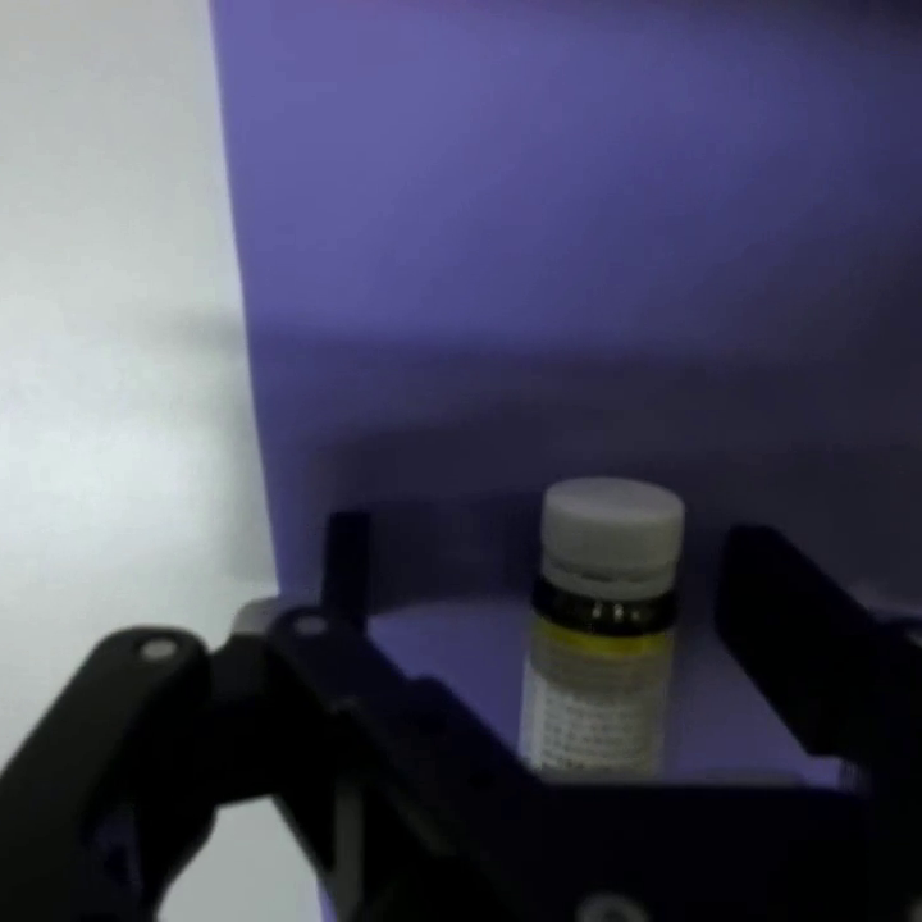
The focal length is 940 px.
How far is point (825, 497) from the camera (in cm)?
16.4
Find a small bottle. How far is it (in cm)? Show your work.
Position in the image: (614, 520)
Edges: (531, 624), (673, 638)
Apparent span = √((673 - 531)² + (638 - 624)²) = 143 px
Physical span ≈ 2.2 cm
Distance from the camera = focal length × physical span / apparent span = 940 × 2.2 / 143 = 14.5 cm
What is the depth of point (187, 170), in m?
0.150
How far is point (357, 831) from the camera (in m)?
0.102
